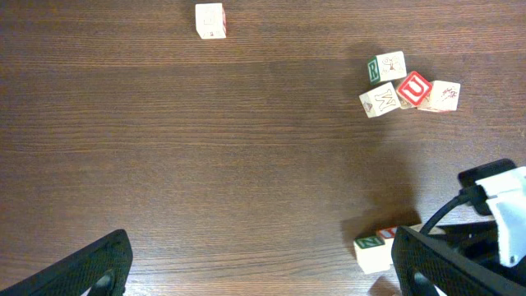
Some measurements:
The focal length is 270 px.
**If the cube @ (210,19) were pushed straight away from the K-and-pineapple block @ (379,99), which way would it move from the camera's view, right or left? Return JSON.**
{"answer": "left"}

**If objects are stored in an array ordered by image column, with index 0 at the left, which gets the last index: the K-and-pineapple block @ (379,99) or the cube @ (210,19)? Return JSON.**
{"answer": "the K-and-pineapple block"}

